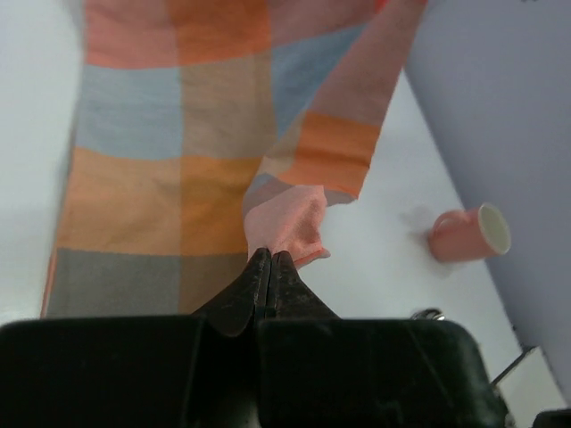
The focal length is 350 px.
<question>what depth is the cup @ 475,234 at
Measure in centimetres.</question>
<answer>52.0 cm</answer>
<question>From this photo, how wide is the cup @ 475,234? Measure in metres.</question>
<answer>0.079 m</answer>
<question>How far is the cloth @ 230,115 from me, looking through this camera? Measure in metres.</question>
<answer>0.403 m</answer>
